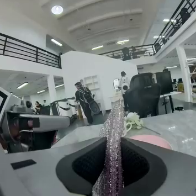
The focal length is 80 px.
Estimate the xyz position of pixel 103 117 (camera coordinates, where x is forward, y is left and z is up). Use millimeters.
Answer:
(3483, -220, -815)

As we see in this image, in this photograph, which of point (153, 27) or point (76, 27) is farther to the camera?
point (76, 27)

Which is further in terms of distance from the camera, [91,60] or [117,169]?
[91,60]

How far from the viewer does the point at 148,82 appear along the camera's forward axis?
82.6 centimetres

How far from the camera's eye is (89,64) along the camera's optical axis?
13.129ft

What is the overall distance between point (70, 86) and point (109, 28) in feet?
13.67

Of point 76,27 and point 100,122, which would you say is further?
point 76,27

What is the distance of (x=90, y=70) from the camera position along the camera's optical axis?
4013mm

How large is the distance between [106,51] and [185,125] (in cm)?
563.9

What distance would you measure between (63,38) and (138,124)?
5757mm

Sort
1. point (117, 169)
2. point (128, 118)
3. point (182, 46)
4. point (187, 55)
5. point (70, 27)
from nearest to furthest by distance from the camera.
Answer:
point (117, 169)
point (128, 118)
point (182, 46)
point (187, 55)
point (70, 27)

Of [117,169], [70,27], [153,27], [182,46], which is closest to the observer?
[117,169]

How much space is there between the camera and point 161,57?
335.1 centimetres

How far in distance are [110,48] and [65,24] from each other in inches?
123.00

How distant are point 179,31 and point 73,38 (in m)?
5.77

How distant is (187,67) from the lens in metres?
1.89

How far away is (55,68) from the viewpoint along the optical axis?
412.9cm

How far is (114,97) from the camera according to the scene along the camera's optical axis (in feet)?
11.89

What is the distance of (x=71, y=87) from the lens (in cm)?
432.5

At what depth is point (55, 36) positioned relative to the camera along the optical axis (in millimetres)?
3847

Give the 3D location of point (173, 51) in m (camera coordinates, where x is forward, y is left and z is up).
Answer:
(2.414, -3.168, 2.077)

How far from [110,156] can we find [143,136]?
1.370ft

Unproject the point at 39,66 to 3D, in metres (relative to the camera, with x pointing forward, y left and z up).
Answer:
(3.254, 2.577, 1.349)
